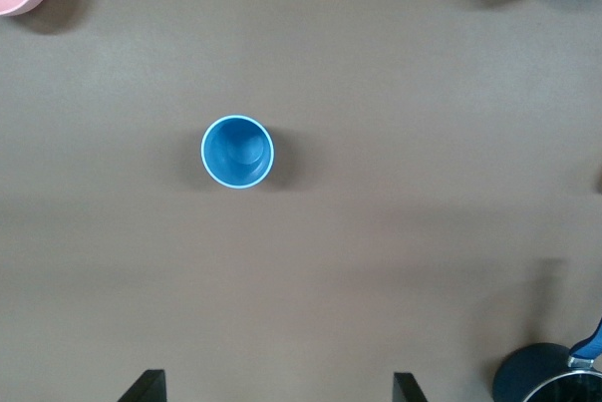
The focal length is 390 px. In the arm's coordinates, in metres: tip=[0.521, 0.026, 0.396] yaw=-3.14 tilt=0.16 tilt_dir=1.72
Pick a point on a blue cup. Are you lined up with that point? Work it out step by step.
Blue cup: pixel (238, 150)
Where the gripper would land: (290, 205)
Error right in the image ≈ -0.069 m
Error up in the image ≈ 0.079 m
Image right, in the arm's axes = (cos(yaw), sin(yaw)) = (cos(-3.14), sin(-3.14)) = (-1.000, -0.002)
Image up, in the arm's axes = (-sin(yaw), cos(yaw)) = (0.002, -1.000)
Move = error right * image right + error up * image up = -0.069 * (-1.000, -0.002) + 0.079 * (0.002, -1.000) = (0.069, -0.079) m
Goal = tip + move = (0.521, 0.026) + (0.069, -0.079) = (0.590, -0.053) m
Length of the move = sqrt(0.069^2 + (-0.079)^2) = 0.105 m
Lined up (within 0.02 m)? 0.105 >= 0.02, so no
